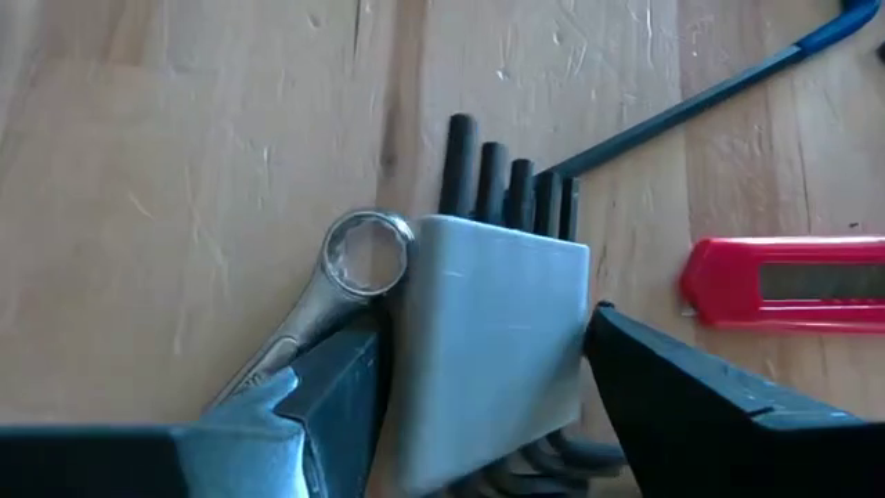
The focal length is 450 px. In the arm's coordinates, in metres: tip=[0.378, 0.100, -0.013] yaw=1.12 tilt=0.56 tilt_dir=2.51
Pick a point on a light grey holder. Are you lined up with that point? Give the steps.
Light grey holder: pixel (491, 332)
Going straight down, the gripper lands at: (494, 328)
Gap right in the image ≈ -0.004 m
Gap up in the image ≈ -0.001 m
Image right, in the arm's axes = (cos(yaw), sin(yaw)) = (cos(1.12), sin(1.12)) = (0.436, 0.900)
Image up, in the arm's axes = (-sin(yaw), cos(yaw)) = (-0.900, 0.436)
Move = gap right * image right + gap up * image up = -0.004 * (0.436, 0.900) + (-0.001) * (-0.900, 0.436) = (-0.001, -0.004) m
New position = tip + move = (0.378, 0.100) + (-0.001, -0.004) = (0.377, 0.096) m
Length of the move = sqrt((-0.001)^2 + (-0.004)^2) = 0.004 m
Lined up (within 0.02 m)? 0.004 < 0.02, so yes
